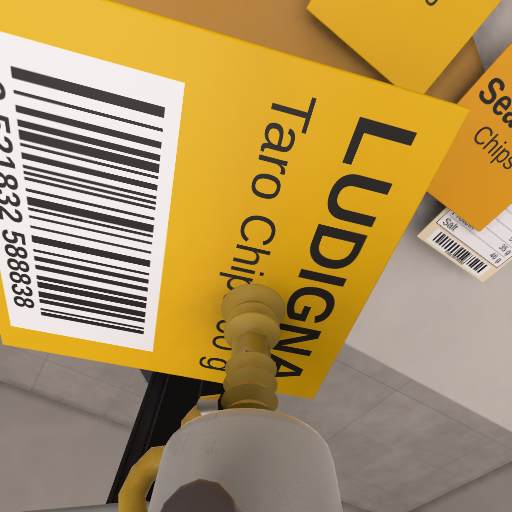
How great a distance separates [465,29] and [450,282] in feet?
0.927

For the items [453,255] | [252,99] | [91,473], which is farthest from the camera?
[91,473]

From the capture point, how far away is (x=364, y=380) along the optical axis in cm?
162.2

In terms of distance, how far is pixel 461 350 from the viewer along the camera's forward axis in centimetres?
47.3

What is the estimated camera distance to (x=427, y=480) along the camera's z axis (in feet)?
6.977

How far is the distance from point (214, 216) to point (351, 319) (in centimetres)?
6.7

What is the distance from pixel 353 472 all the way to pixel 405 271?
2.237 metres

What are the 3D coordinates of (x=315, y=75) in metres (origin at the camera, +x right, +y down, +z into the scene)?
(0.016, -0.047, 0.083)

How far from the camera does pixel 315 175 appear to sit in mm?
96

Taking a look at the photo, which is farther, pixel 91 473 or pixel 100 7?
pixel 91 473

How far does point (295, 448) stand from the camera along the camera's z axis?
0.061 meters

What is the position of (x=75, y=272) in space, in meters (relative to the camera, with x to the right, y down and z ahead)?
(-0.066, 0.006, 0.115)

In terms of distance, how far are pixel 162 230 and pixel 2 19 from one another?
0.213 feet

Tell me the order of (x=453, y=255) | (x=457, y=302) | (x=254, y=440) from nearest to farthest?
(x=254, y=440)
(x=453, y=255)
(x=457, y=302)

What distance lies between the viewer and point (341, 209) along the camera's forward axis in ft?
0.333

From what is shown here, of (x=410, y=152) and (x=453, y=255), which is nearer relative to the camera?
(x=410, y=152)

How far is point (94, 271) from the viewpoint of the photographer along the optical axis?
11.5cm

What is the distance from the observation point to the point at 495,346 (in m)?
0.468

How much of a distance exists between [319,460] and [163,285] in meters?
0.078

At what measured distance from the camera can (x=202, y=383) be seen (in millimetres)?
1089

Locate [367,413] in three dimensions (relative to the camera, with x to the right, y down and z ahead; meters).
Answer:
(0.619, 0.875, 1.762)

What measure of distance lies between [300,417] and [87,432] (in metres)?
1.163

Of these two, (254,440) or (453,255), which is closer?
(254,440)
